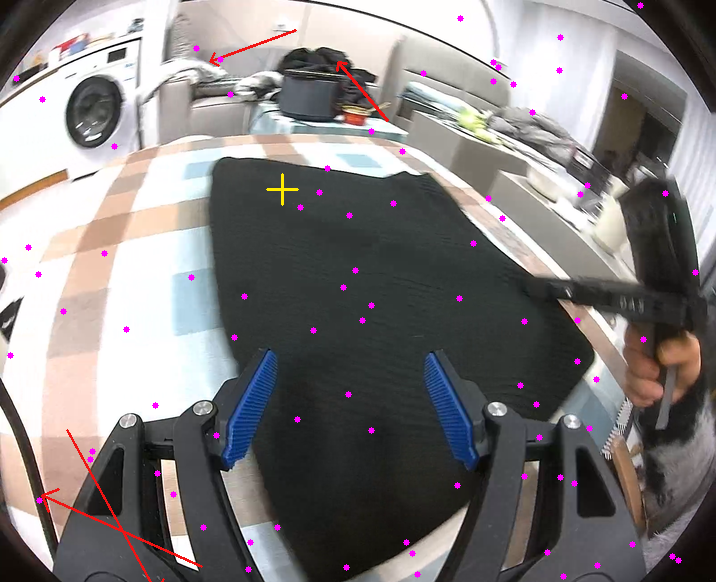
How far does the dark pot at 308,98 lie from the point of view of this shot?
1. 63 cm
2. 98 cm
2
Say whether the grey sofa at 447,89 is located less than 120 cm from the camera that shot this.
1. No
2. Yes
1
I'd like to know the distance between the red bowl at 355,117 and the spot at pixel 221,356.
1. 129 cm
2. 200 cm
1
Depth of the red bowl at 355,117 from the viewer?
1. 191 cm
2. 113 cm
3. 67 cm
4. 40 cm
2
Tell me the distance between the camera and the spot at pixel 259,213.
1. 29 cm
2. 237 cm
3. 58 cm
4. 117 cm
1
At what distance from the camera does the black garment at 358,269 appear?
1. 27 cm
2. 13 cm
1
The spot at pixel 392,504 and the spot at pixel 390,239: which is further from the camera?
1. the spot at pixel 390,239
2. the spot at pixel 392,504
1
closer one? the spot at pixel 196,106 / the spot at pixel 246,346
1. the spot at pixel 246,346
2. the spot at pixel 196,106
1
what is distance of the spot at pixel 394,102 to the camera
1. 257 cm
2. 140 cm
1
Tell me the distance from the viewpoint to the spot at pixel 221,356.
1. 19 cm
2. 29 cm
1
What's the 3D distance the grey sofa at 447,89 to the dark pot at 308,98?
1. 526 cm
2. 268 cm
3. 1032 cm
2
